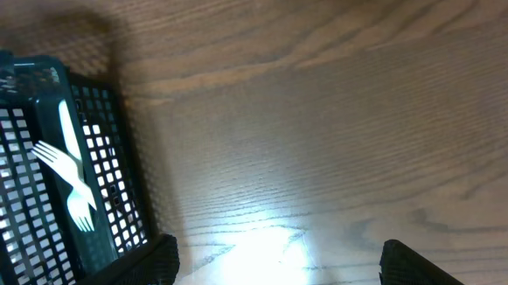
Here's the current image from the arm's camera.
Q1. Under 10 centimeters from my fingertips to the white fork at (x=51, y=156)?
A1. no

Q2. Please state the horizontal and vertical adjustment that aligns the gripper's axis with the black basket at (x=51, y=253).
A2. left 25.8 centimeters, then down 16.3 centimeters

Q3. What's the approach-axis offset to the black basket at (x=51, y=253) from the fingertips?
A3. 17.0 centimeters

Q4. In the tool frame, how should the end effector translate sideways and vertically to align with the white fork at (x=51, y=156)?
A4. left 25.8 centimeters, then down 6.2 centimeters

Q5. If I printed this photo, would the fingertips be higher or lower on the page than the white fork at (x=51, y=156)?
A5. lower

